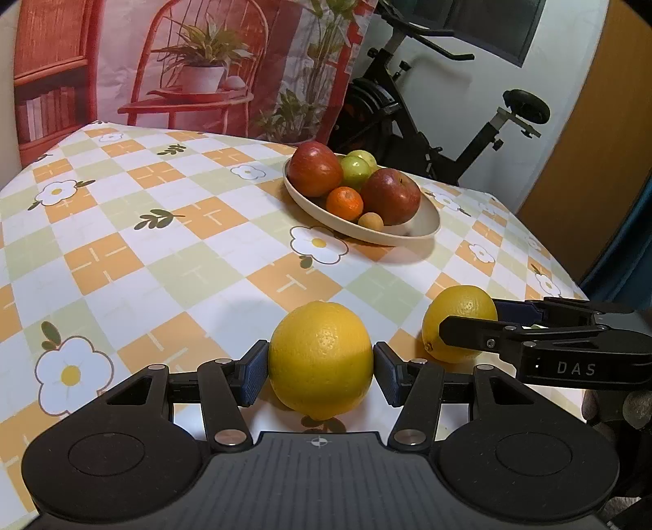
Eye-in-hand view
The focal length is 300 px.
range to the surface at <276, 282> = 23.2 cm
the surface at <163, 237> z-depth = 23.2 cm
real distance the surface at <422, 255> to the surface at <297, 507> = 31.0 cm
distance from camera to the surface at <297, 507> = 4.1 cm
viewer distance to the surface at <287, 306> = 21.7 cm
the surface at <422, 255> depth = 32.1 cm
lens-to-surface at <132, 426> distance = 5.6 cm
